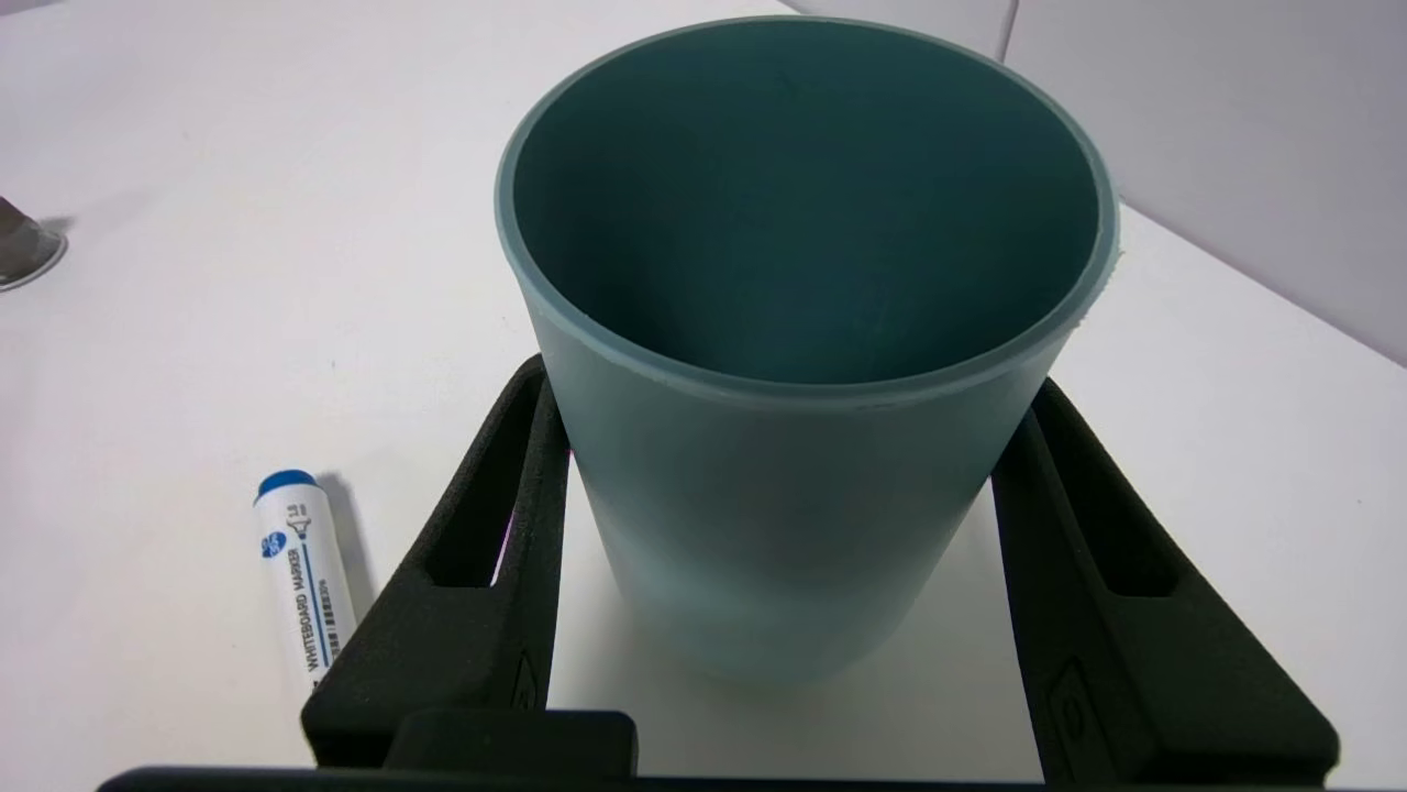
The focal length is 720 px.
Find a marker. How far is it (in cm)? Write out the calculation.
Position in the image: (300, 553)
Opposite edges: (275, 586), (343, 570)
Apparent size = sqrt((343 - 275)^2 + (586 - 570)^2) = 70 px
True size ≈ 1.6 cm
Distance = focal length * true size / apparent size = 720 * 1.6 / 70 = 16.5 cm
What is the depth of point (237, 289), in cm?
25.0
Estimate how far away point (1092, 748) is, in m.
0.076
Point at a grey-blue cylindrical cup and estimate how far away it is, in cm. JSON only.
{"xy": [808, 207], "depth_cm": 12.8}
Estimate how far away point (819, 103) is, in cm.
11.4
